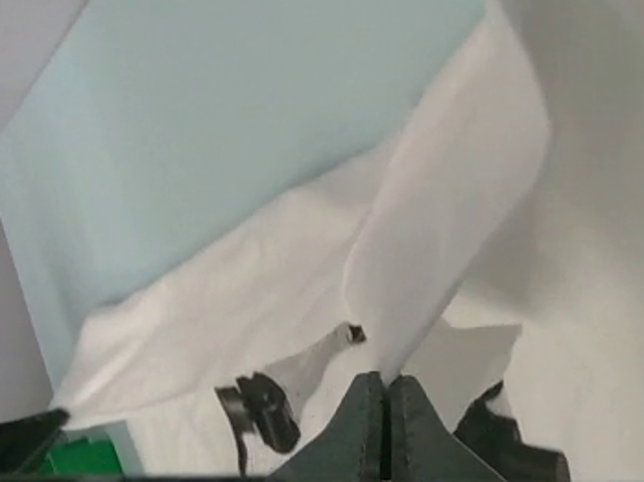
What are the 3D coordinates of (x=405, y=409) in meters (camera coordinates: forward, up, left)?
(0.110, -0.026, -0.013)

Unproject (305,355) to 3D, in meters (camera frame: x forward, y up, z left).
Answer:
(0.446, -0.071, 0.009)

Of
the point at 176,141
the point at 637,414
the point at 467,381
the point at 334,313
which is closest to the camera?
the point at 637,414

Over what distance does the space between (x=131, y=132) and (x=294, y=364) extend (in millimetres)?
240

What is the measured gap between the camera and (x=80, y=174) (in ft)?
2.210

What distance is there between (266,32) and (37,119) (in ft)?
1.266

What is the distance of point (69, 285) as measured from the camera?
744 millimetres

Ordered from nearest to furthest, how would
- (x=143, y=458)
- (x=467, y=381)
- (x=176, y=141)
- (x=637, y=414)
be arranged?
(x=637, y=414)
(x=467, y=381)
(x=176, y=141)
(x=143, y=458)

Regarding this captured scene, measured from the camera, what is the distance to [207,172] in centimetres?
50.4

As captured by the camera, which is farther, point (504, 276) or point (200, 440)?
point (200, 440)

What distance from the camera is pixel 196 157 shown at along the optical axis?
51.2 centimetres

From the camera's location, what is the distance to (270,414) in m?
0.493

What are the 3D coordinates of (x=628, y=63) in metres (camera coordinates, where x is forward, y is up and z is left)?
(0.256, 0.065, -0.112)

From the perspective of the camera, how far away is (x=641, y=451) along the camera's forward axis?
280mm

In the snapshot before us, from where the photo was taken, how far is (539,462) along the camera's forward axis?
1.054 ft

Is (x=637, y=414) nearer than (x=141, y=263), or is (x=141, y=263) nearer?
(x=637, y=414)

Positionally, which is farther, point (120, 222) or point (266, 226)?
point (120, 222)

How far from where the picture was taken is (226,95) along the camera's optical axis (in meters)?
0.470

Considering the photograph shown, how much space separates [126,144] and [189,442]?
24.5cm

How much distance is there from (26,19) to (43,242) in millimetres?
254

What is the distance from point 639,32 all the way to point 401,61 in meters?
0.124

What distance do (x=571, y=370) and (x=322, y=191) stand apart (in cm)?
17.0

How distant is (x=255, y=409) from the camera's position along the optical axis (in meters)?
0.506
